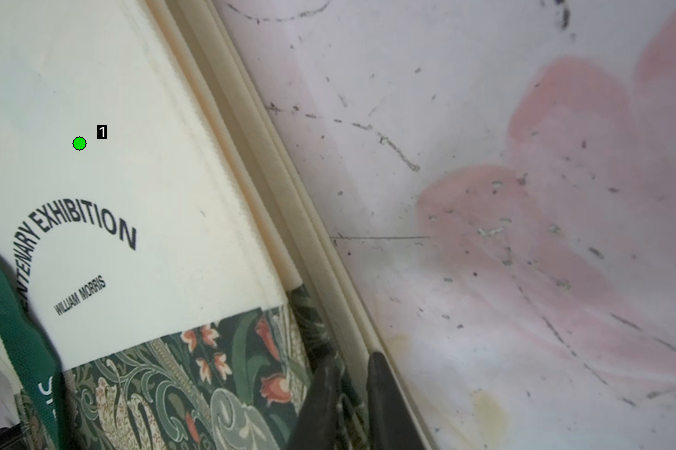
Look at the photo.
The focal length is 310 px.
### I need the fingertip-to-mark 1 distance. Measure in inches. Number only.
5.5

